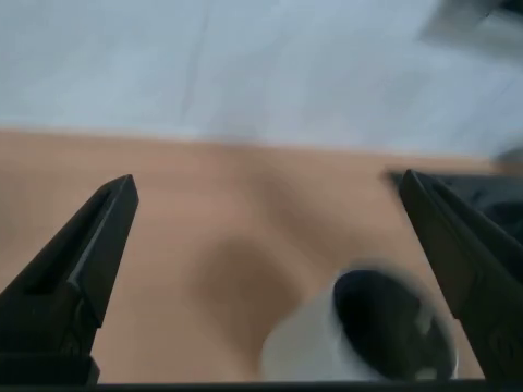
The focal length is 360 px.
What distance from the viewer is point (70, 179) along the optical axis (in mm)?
574

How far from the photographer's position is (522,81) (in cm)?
89.3

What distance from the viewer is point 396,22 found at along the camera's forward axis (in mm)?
676

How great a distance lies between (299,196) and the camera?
0.77m

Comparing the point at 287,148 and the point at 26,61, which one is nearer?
the point at 26,61

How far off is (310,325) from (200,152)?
1.579 ft

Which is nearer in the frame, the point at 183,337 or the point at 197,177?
the point at 183,337

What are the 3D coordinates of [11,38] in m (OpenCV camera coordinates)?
(-0.369, -0.233, 0.501)

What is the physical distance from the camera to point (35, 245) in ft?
1.58

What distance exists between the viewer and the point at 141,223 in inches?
22.61

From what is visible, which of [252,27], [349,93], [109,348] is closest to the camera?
[109,348]

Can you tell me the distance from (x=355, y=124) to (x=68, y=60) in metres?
0.64

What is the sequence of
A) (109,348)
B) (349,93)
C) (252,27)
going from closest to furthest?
(109,348) < (252,27) < (349,93)

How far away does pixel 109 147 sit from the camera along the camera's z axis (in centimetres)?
65.6

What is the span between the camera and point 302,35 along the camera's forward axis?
64.8 cm

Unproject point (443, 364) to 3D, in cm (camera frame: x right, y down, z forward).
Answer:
(18.4, 17.1, 36.0)

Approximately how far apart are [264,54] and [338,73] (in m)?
0.18

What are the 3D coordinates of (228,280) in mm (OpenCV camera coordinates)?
(-53, 137, 570)

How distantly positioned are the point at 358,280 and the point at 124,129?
0.54 meters

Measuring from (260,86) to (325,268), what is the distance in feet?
1.24

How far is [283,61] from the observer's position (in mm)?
683

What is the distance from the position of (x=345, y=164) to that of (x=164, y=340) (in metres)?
0.61

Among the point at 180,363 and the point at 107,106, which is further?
the point at 107,106
